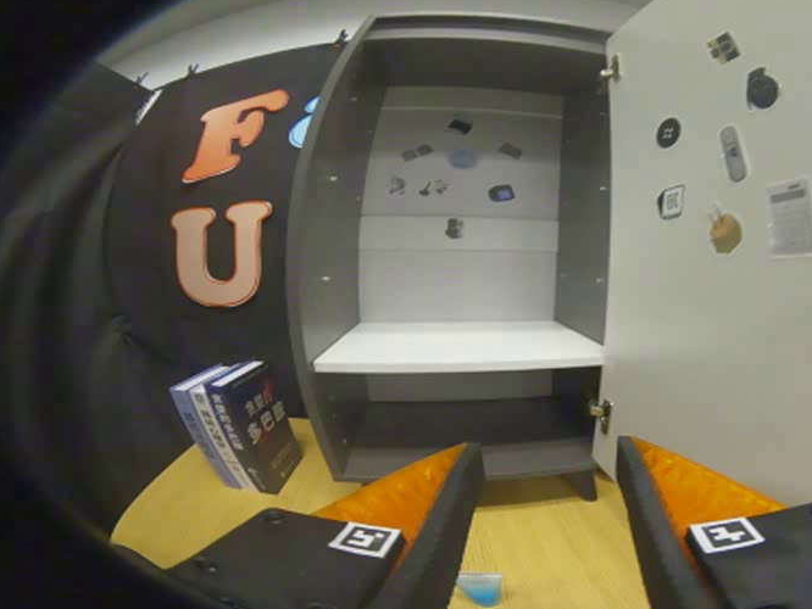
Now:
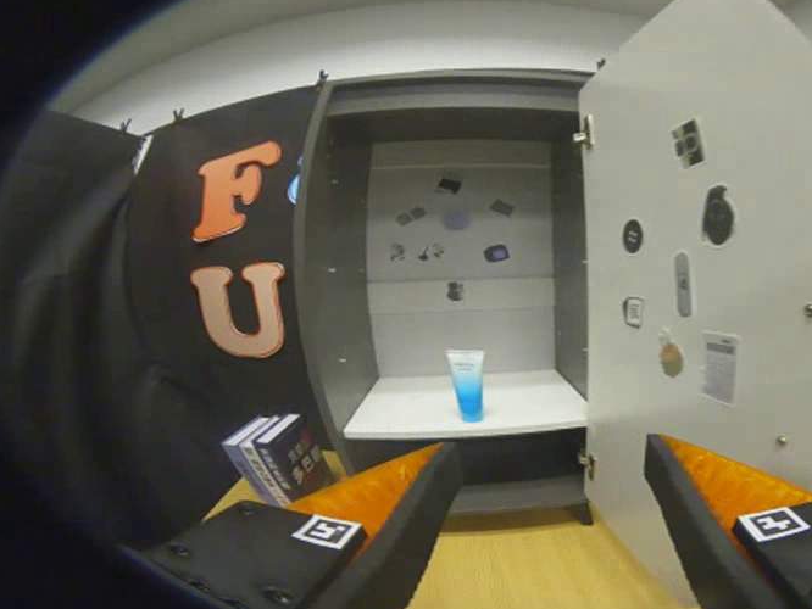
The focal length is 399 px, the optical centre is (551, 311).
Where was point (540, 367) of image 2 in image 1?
[539, 316]
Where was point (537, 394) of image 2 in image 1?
[537, 337]
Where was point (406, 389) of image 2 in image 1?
[390, 330]
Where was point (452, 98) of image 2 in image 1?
[483, 30]
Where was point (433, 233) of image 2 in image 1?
[437, 170]
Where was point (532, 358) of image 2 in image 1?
[531, 304]
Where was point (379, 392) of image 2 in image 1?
[360, 332]
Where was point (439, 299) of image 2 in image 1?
[436, 235]
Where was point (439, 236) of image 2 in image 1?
[443, 173]
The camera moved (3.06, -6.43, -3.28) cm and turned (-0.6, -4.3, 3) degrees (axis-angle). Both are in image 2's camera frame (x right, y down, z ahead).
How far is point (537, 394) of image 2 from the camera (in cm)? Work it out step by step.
Same point in image 1: (537, 337)
Lens distortion: too large to triangulate
Depth ≈ 35.8 cm
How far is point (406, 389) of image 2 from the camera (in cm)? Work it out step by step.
Same point in image 1: (390, 330)
Lens distortion: too large to triangulate
Depth ≈ 35.8 cm
